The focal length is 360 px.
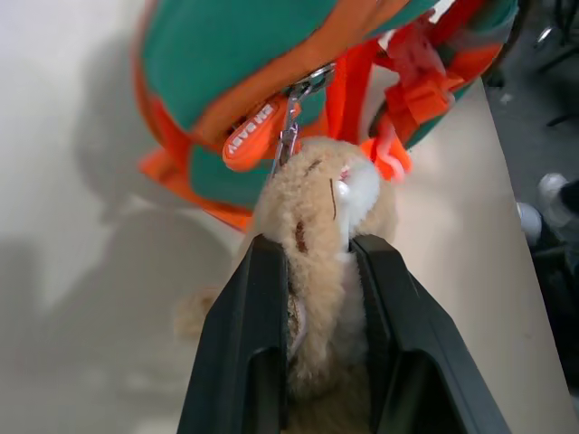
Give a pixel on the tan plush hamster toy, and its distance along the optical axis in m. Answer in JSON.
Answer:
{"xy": [326, 235], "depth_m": 0.079}

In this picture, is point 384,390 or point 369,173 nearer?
point 384,390

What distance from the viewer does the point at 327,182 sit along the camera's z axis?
0.288 feet

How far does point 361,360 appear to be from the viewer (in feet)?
0.225

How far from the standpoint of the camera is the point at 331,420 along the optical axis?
67mm

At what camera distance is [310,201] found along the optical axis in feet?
0.276

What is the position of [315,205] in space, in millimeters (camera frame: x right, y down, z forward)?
(6, -3, 83)

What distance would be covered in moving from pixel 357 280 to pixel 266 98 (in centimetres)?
6.6

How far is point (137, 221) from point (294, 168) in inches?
5.86

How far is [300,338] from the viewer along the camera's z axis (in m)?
0.071

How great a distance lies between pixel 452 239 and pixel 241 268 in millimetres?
234

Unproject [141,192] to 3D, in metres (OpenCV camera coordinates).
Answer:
(-0.091, -0.016, 0.218)

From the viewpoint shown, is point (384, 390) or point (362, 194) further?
point (362, 194)

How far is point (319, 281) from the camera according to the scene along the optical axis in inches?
2.90

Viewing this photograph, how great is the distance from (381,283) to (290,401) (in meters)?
0.029

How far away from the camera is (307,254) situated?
77 millimetres

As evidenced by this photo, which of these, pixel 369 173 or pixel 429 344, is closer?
pixel 429 344

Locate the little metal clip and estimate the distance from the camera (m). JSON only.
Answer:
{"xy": [291, 131], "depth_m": 0.111}

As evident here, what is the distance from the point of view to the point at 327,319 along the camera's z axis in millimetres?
71
